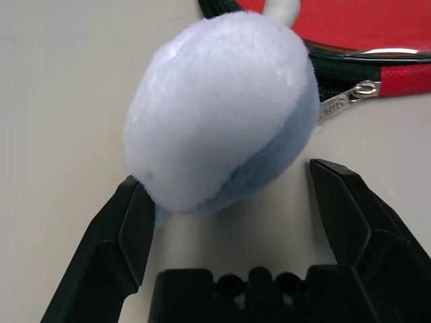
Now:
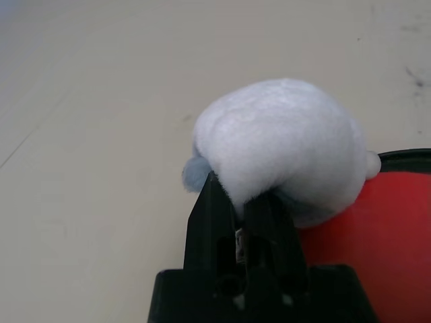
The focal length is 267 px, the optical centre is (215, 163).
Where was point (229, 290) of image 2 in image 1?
on the gripper
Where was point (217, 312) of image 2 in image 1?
on the gripper
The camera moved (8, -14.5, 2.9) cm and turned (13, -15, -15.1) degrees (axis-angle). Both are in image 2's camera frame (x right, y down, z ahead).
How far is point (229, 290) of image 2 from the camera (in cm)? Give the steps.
Same point in image 1: it moves with the camera, so can't triangulate
Depth ≈ 6.4 cm
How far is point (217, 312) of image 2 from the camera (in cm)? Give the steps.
Same point in image 1: it moves with the camera, so can't triangulate
Depth ≈ 5.6 cm
